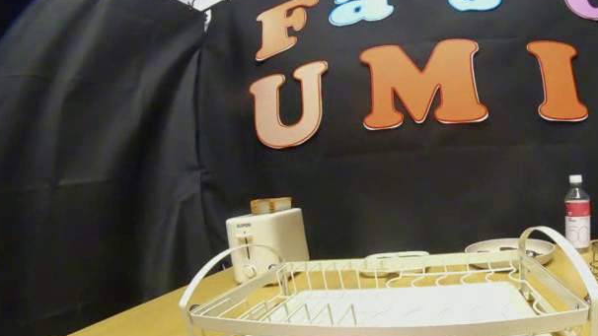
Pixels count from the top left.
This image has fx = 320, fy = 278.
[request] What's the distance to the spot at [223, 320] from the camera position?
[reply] 28.5 centimetres
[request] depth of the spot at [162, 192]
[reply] 101.4 centimetres
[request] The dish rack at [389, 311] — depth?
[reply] 38.1 centimetres
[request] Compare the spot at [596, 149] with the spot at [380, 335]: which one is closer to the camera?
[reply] the spot at [380, 335]
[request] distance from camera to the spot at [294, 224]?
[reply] 71.1 centimetres
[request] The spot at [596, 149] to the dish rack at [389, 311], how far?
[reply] 75.1 centimetres
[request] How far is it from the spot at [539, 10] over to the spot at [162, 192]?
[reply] 136.1 centimetres
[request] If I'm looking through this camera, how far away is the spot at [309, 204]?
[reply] 94.8 centimetres
